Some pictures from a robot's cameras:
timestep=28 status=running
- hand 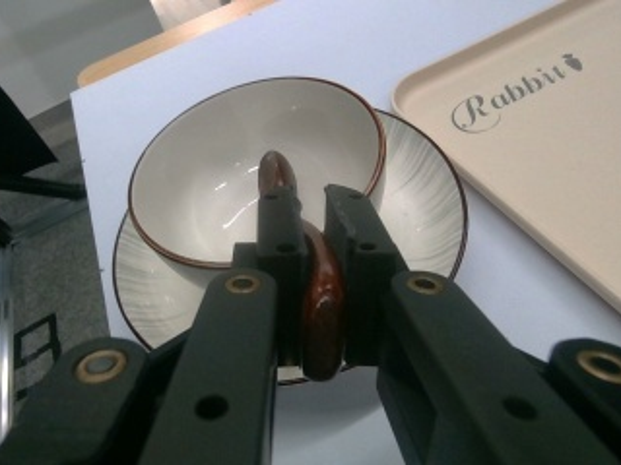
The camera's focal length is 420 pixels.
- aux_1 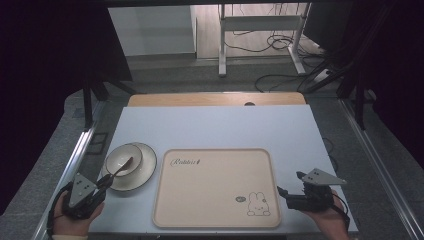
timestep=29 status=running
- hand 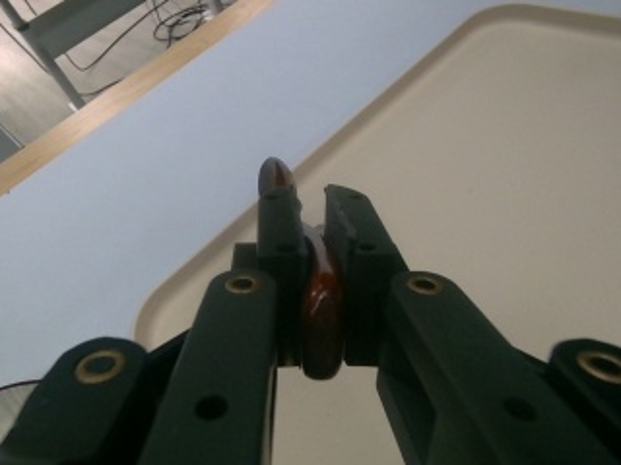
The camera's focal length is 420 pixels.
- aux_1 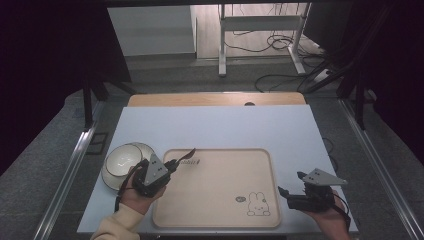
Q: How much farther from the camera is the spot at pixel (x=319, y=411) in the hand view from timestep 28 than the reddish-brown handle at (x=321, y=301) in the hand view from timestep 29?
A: 9.8 centimeters
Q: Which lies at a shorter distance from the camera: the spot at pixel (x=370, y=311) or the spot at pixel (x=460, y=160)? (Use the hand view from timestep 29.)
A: the spot at pixel (x=370, y=311)
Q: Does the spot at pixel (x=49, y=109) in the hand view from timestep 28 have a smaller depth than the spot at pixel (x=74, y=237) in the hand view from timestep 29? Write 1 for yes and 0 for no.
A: 0
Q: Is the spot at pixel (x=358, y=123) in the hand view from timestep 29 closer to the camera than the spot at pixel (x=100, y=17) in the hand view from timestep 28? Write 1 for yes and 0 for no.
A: 1
